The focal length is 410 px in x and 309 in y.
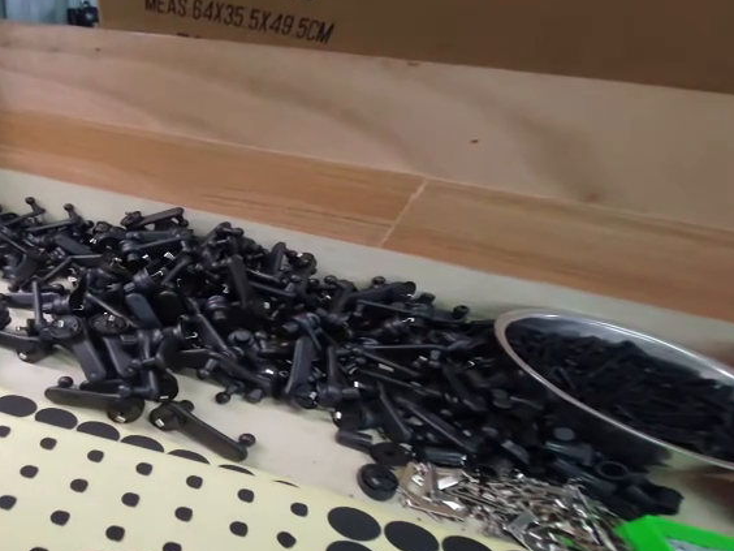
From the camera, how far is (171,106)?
52.8 cm

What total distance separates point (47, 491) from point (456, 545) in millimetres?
315

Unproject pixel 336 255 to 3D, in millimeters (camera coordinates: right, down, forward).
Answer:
(-44, -36, 626)

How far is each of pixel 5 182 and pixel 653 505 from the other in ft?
3.063

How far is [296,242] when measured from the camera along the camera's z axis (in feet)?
2.003

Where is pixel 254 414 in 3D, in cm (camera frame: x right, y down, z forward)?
(-9.6, 17.9, 38.2)

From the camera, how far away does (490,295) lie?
69.6 centimetres

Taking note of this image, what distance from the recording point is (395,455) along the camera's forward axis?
0.401 m

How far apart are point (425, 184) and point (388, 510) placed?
46.9 centimetres

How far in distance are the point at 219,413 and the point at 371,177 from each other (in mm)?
420

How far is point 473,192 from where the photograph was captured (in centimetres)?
61.0

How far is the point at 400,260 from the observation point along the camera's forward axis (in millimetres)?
646

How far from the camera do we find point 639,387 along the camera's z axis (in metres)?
0.641

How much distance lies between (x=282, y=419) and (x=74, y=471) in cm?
21.2

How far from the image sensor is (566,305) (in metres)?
0.726

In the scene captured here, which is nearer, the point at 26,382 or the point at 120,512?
the point at 120,512

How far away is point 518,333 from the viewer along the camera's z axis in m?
0.665

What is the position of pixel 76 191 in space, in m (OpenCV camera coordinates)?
(-0.427, -0.193, 0.563)

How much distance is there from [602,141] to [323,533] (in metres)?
0.546
